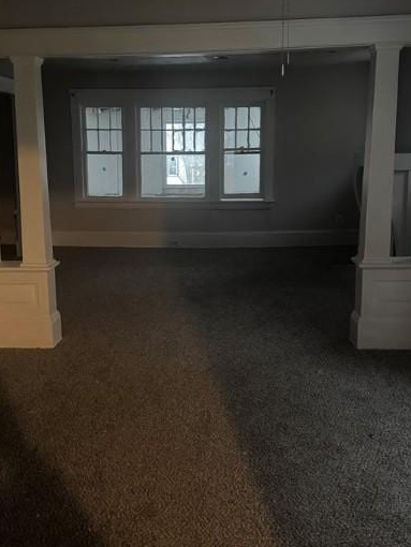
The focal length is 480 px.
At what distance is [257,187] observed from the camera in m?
6.72

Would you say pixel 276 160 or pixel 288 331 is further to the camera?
pixel 276 160

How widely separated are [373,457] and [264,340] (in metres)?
1.41

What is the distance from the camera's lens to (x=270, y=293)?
473 centimetres

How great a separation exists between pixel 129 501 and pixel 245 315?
7.57 feet

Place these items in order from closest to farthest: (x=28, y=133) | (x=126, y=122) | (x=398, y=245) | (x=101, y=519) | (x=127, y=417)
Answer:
(x=101, y=519) < (x=127, y=417) < (x=28, y=133) < (x=398, y=245) < (x=126, y=122)

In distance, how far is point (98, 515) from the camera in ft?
6.29

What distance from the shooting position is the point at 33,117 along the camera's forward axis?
3.17 meters

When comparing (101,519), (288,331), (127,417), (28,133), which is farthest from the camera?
(288,331)

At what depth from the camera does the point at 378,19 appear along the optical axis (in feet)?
9.79

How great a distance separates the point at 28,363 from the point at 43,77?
4.56m

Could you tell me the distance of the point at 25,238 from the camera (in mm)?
3344

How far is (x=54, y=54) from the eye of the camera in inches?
122

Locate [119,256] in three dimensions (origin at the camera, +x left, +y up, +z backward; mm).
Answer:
(1113, 221, -6219)

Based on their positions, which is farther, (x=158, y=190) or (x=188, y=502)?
(x=158, y=190)

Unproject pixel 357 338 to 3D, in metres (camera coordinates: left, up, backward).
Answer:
(-1.06, -0.45, -3.47)

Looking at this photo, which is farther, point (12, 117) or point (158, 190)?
point (158, 190)

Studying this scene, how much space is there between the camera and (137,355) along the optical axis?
3.38m

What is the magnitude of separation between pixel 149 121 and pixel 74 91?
109 centimetres

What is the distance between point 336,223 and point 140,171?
2.81m

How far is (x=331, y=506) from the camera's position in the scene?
78.6 inches

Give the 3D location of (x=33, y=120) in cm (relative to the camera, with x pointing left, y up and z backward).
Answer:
(116, 104, -317)

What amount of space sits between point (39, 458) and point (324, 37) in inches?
115
